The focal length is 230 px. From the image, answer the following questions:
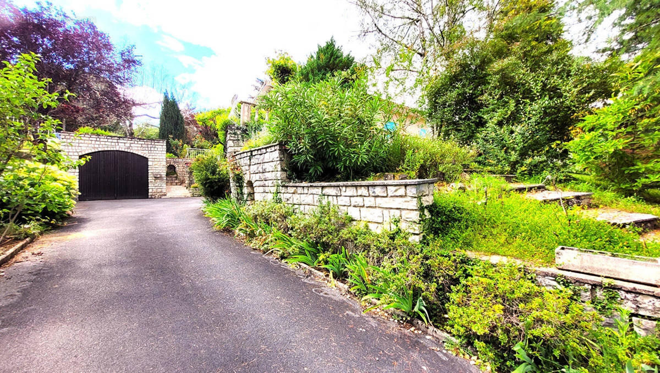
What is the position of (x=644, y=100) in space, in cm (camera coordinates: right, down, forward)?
(430, -117, 318)

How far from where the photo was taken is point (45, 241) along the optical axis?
4.39m

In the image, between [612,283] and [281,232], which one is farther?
[281,232]

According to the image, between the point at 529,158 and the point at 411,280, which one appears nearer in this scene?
the point at 411,280

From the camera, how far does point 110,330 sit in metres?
2.02

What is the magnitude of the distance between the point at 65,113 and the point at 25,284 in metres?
13.7

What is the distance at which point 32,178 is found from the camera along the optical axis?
4379mm

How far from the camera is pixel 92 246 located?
164 inches

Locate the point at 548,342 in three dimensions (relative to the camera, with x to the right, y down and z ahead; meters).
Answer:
(1.46, 1.05, 1.56)

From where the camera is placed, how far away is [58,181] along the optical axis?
19.3 feet

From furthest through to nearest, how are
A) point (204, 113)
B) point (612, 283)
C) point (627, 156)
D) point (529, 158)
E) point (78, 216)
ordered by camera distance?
point (204, 113), point (78, 216), point (529, 158), point (627, 156), point (612, 283)

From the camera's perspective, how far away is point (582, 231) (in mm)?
2109

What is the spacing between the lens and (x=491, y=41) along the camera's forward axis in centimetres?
670

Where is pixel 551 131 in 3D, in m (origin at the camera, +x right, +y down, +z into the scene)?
(5.26, -1.29, 5.52)

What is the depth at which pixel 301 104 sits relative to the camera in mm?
4305

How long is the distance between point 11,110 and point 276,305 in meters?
4.99

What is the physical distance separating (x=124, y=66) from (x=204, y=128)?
9.98 m

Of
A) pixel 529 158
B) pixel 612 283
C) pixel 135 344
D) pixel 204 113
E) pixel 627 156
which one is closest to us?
pixel 612 283

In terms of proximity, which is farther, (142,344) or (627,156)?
(627,156)

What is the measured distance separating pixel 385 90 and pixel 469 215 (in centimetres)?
351

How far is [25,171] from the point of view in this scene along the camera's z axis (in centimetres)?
410

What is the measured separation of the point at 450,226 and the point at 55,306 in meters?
4.26

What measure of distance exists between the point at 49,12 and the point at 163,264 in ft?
51.3
